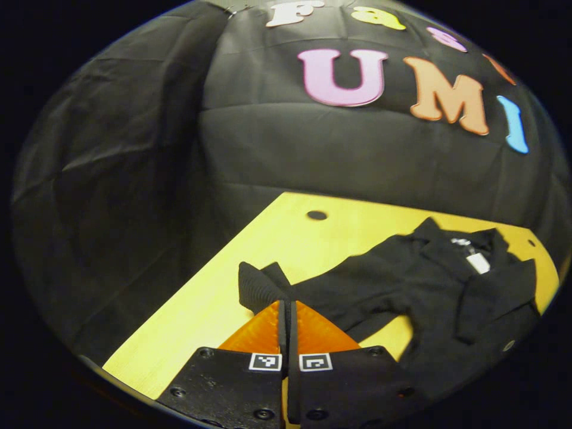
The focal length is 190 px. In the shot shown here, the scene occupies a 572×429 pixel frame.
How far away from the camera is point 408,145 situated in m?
0.451

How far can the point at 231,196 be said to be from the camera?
724mm

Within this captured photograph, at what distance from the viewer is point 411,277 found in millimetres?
207

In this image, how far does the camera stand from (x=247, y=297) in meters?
0.164

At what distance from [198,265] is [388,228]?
0.650 m

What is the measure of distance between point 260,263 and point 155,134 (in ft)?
1.657

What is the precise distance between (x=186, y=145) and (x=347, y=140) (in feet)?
1.767

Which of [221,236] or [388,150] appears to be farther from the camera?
[221,236]

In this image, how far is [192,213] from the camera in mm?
626

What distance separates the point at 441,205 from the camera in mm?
489

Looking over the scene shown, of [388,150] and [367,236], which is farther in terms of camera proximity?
[388,150]

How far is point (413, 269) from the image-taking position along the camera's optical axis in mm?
223

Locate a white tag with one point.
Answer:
(478, 262)

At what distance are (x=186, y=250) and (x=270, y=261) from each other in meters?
0.463

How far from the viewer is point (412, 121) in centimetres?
41.2

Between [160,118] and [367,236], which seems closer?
[367,236]

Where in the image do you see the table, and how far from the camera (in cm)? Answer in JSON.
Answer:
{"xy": [207, 310], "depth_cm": 18.3}

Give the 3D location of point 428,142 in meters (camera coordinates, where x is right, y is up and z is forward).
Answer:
(0.439, 0.257, 0.419)

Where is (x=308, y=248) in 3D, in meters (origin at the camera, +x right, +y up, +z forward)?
(0.037, -0.063, 0.298)

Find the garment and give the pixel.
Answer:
(463, 292)
